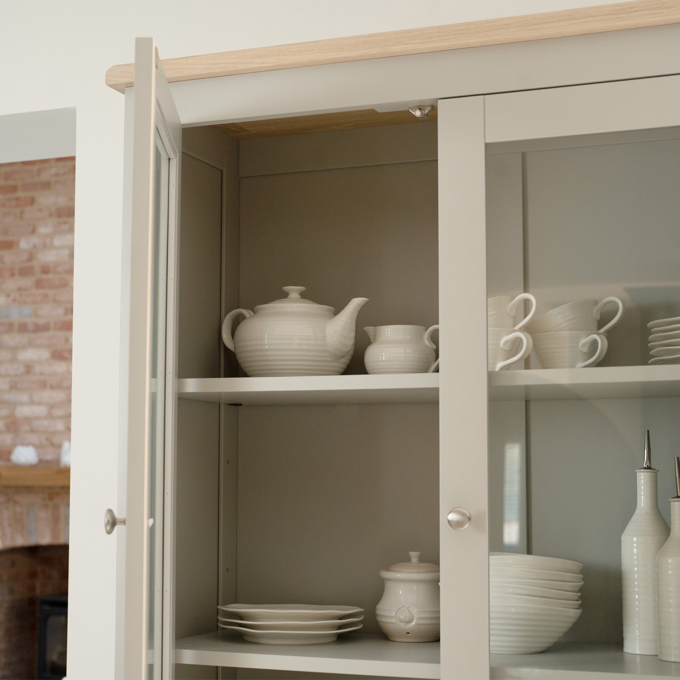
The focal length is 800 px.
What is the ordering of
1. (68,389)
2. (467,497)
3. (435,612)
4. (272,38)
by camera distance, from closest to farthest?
(467,497), (435,612), (272,38), (68,389)

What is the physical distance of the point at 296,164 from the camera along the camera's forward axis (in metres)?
1.65

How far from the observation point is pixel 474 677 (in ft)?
3.50

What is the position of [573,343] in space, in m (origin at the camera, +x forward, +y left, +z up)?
(1.11, -0.32, 0.00)

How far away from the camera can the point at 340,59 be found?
1.19 metres

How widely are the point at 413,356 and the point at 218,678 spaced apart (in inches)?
26.4

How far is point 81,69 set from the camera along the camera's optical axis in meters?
1.72

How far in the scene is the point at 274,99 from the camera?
1.23 m

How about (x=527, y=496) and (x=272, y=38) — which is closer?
(x=527, y=496)

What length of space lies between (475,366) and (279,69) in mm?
544

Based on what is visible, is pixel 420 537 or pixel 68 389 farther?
pixel 68 389

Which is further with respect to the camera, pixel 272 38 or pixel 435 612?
pixel 272 38

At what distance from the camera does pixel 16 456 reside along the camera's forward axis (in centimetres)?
400

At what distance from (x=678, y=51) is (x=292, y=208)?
81 centimetres

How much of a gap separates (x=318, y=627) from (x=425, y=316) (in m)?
0.61

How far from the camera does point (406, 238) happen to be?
158 cm

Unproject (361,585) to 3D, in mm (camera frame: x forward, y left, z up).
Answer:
(1521, -40, -468)

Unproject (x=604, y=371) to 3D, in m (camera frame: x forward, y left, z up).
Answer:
(1.09, -0.36, -0.04)

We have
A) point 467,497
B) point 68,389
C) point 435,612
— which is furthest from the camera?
point 68,389

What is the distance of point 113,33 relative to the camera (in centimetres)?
172

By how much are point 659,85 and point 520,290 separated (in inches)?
13.1

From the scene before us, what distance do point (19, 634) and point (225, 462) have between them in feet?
10.5

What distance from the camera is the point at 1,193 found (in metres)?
4.21
